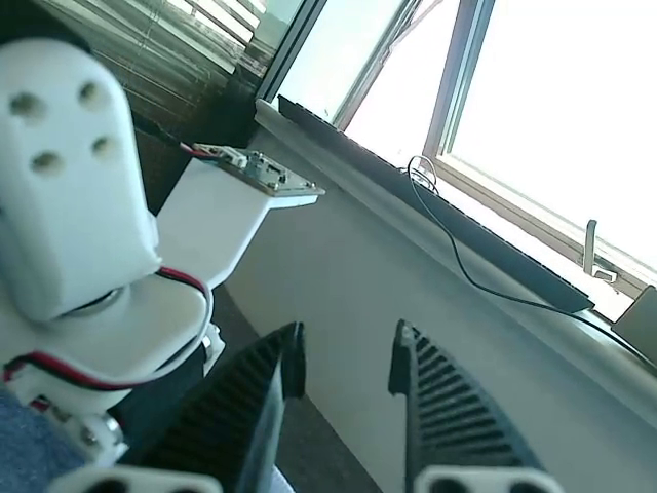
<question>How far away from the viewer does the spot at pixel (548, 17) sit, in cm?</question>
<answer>The spot at pixel (548, 17) sits 61.9 cm from the camera.</answer>
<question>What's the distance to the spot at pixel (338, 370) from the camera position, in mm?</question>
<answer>From the lens, the spot at pixel (338, 370) is about 548 mm away.</answer>
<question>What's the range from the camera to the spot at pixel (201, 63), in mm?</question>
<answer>The estimated depth of the spot at pixel (201, 63) from the camera is 634 mm.</answer>
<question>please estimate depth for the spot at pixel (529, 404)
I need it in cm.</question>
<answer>The estimated depth of the spot at pixel (529, 404) from the camera is 43.0 cm.</answer>
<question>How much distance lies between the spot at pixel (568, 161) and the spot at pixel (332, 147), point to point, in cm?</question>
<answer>As the crow flies, the spot at pixel (568, 161) to the spot at pixel (332, 147) is 31.5 cm.</answer>
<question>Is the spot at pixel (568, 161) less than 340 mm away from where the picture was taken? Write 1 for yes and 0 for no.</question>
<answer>0</answer>
